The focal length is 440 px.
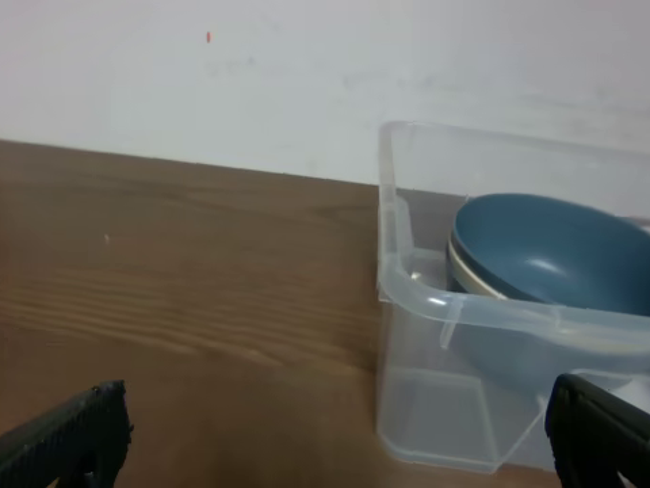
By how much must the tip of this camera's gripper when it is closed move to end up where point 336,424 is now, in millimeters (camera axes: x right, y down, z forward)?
(8, 85, 194)

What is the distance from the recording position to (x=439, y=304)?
0.614 feet

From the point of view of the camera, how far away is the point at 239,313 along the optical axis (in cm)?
37.3

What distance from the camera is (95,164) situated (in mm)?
600

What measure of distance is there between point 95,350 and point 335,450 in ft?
0.62

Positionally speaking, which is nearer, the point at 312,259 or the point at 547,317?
the point at 547,317

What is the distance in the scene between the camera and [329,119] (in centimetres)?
58.2

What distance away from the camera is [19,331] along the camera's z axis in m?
0.33

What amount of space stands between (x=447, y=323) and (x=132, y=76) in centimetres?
55.7

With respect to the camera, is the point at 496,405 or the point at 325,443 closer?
the point at 496,405

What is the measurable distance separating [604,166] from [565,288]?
12.9 cm

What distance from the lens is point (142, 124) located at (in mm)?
611

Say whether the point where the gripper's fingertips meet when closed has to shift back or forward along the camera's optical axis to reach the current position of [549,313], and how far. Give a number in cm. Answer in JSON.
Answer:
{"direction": "forward", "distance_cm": 9.1}

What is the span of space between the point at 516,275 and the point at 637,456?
1.086 ft

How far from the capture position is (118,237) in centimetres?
45.2

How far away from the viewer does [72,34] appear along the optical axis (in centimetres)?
55.7

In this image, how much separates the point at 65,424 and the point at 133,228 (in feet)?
1.41

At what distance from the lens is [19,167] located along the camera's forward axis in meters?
0.57

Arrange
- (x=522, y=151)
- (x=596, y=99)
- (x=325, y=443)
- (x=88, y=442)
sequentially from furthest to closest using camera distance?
(x=596, y=99) → (x=522, y=151) → (x=325, y=443) → (x=88, y=442)

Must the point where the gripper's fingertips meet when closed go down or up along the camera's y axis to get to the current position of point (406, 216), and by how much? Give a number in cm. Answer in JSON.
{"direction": "up", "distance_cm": 5.1}

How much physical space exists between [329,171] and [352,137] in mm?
59

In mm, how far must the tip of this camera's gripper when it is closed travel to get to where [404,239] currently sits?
146

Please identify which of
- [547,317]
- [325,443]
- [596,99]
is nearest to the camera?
[547,317]

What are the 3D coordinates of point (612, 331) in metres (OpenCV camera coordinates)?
(0.123, 0.037, 0.184)

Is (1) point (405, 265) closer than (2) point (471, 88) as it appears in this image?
Yes

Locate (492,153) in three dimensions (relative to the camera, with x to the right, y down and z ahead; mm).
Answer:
(158, -85, 412)

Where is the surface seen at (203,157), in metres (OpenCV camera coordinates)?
(-0.173, -0.123, 0.629)
